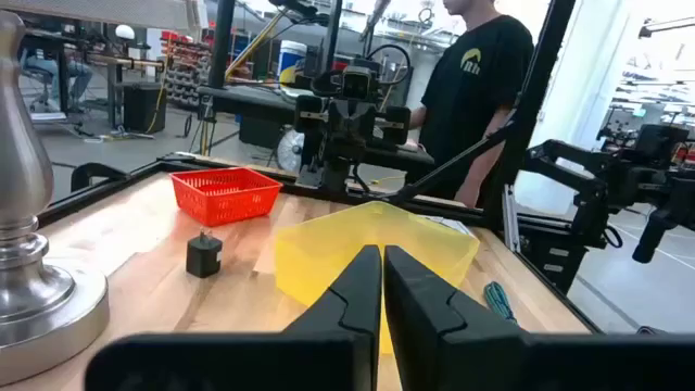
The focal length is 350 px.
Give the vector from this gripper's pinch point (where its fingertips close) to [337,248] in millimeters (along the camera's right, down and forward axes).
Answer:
(-27, 42, 326)

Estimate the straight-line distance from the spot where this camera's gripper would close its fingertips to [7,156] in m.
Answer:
0.28

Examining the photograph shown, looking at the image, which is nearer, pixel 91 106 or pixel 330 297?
pixel 330 297

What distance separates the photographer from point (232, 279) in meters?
0.39

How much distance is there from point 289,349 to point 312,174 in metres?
0.76

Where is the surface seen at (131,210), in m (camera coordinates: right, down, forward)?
(-0.308, 0.016, 0.491)

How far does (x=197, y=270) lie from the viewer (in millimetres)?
374

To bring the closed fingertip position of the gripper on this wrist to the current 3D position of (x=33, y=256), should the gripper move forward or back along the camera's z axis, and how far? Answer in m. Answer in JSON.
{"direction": "forward", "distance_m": 0.150}

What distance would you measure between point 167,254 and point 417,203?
0.53 m

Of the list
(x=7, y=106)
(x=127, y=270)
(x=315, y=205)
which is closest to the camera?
(x=7, y=106)

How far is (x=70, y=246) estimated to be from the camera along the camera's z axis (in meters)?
0.40

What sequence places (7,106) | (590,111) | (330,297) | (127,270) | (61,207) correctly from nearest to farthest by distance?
(330,297) < (7,106) < (127,270) < (61,207) < (590,111)

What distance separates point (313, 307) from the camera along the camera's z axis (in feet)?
0.22

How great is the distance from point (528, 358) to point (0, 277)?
334 mm

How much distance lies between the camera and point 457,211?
78.0 centimetres

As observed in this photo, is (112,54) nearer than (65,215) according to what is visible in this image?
No

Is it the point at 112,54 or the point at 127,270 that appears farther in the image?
the point at 112,54

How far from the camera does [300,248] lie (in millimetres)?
409

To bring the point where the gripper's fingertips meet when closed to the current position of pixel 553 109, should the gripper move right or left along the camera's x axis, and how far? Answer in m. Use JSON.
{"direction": "right", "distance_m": 1.905}

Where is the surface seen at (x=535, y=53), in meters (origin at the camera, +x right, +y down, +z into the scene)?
(0.341, -0.267, 0.642)

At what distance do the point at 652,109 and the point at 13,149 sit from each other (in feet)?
14.72

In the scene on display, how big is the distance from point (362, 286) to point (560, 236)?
78.4 centimetres

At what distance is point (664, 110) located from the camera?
3291mm

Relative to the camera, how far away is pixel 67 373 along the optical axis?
0.24 meters

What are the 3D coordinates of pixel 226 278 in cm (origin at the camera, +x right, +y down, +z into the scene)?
(-13.8, 8.9, 38.9)

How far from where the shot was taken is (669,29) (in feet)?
10.23

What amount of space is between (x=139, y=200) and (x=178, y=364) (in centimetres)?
57.0
